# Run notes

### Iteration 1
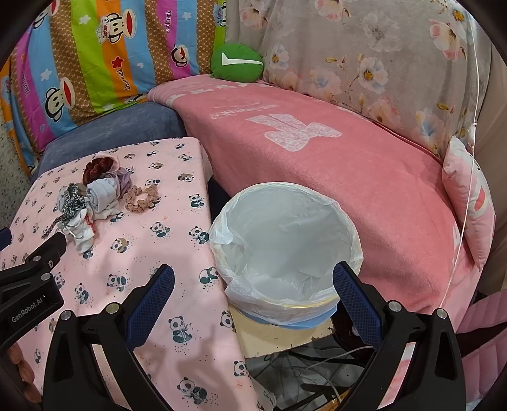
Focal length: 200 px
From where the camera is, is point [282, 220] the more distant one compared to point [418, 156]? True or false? False

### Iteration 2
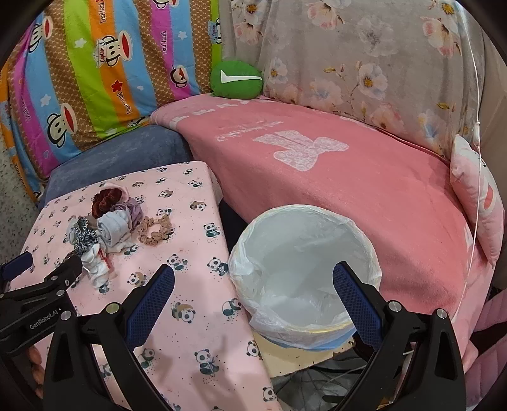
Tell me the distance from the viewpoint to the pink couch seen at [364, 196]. Around 37.4 cm
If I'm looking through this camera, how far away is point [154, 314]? Around 8.0 cm

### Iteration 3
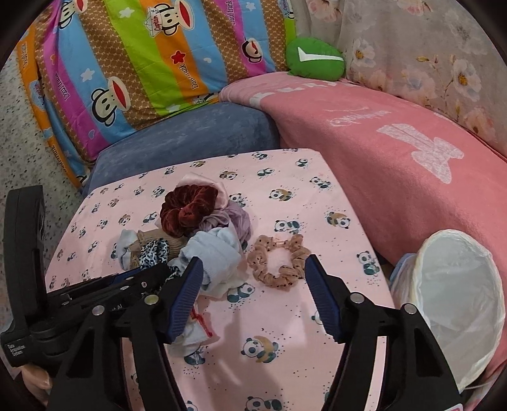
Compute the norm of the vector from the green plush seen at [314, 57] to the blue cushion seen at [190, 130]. Around 81.5 cm

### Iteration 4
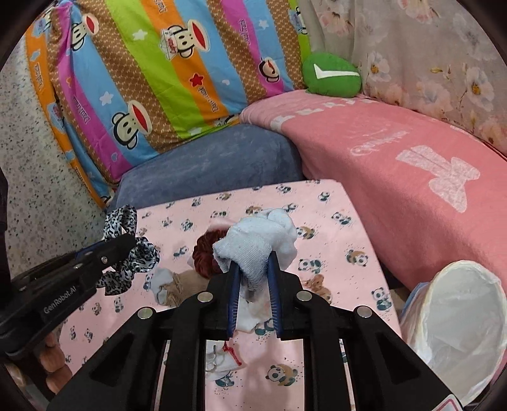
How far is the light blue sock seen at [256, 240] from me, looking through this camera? Around 12.3 cm
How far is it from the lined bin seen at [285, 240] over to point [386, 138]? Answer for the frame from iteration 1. Around 58.6 cm

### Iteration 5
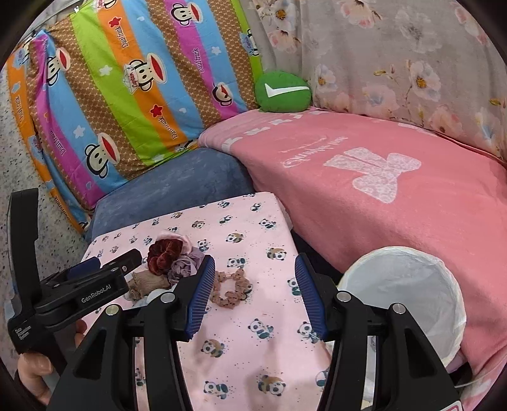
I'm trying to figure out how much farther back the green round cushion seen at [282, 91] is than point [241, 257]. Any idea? Around 65.1 cm
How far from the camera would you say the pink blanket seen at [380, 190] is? Around 35.6 cm
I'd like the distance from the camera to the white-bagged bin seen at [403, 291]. Around 29.7 cm
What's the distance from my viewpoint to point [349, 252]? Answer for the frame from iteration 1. Around 30.3 cm
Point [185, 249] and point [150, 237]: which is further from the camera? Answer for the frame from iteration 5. Point [150, 237]
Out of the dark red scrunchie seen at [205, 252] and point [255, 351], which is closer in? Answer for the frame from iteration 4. Point [255, 351]
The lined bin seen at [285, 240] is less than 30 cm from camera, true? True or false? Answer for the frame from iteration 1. False
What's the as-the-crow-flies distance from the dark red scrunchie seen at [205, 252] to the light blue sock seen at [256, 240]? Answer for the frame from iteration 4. Around 14.8 cm
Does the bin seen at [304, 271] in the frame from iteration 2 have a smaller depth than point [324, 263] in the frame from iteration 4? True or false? False
